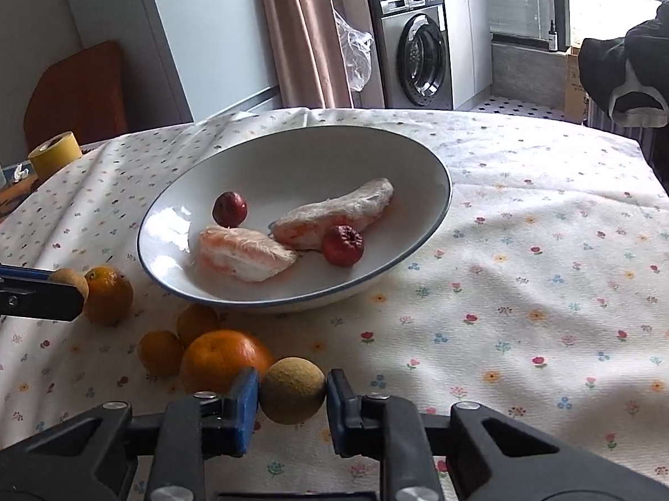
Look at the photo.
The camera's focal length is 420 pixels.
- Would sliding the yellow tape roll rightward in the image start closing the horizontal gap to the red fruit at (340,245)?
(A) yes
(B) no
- A
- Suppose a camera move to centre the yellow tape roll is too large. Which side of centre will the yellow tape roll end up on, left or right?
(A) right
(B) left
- A
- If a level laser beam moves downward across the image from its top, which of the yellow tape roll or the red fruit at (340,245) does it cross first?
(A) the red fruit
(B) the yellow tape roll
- B
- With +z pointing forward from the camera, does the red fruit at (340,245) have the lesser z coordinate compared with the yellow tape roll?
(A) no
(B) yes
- B
